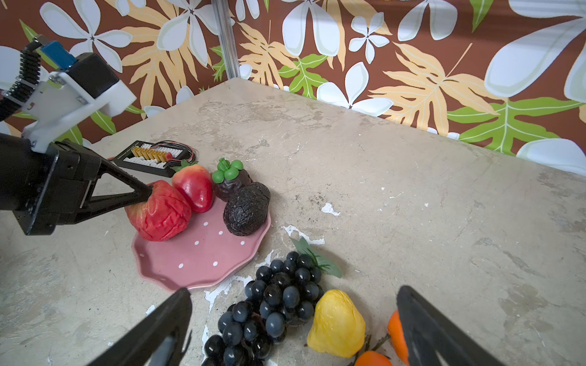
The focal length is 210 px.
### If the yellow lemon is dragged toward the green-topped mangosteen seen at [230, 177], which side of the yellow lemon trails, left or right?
Right.

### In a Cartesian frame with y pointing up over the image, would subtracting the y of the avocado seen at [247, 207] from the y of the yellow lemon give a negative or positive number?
Negative.

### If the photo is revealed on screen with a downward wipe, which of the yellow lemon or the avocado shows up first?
The avocado.

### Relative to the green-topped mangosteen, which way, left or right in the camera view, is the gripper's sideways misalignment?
Right.

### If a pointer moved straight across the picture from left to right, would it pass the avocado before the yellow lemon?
Yes.

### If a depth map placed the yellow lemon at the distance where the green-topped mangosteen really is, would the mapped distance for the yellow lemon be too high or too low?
Too high.

